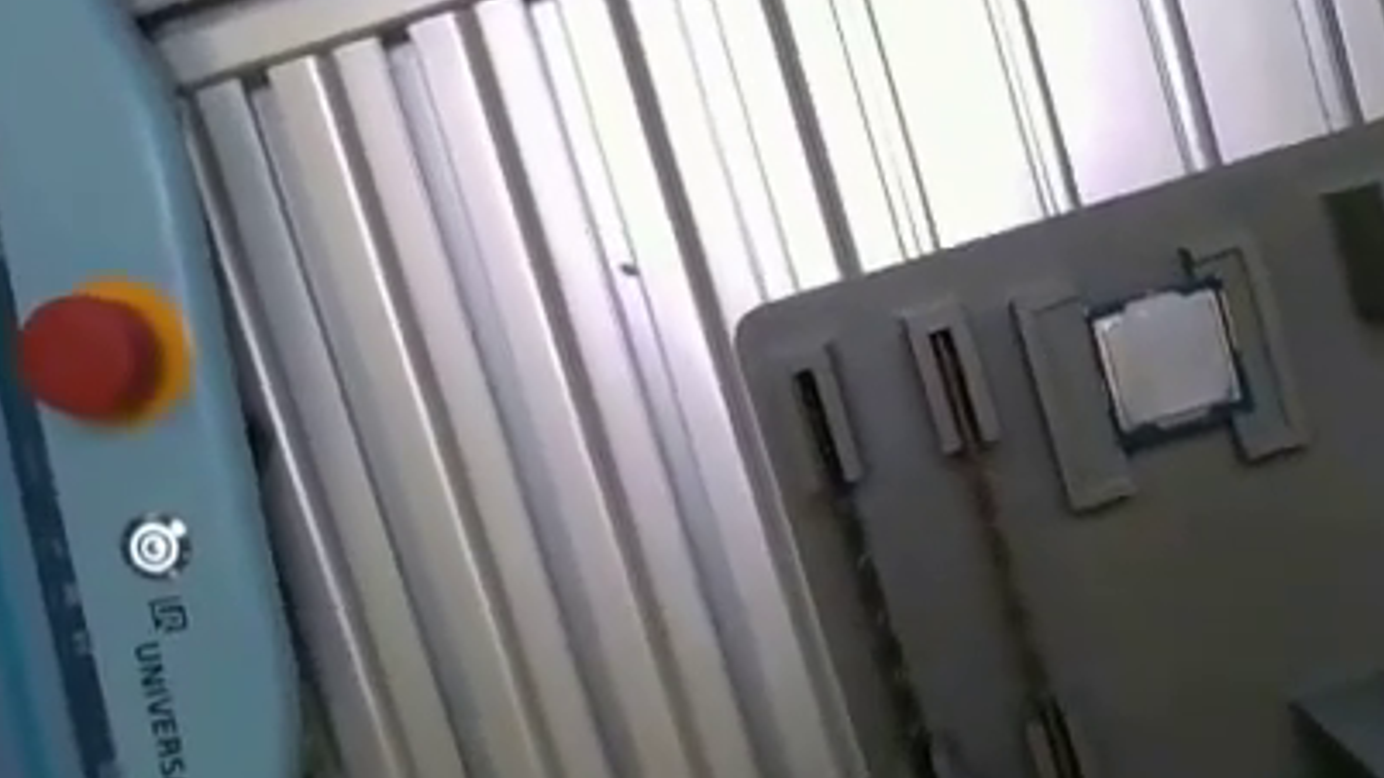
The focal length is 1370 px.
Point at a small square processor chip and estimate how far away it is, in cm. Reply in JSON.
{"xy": [1161, 356], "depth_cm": 34.9}
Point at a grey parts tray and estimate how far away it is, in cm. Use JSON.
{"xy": [1261, 580], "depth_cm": 36.5}
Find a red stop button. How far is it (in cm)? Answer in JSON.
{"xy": [105, 349], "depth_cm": 31.9}
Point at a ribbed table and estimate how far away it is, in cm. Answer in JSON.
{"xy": [604, 232], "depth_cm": 36.7}
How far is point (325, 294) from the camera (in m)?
0.372
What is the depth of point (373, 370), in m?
0.371
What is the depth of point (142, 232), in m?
0.335
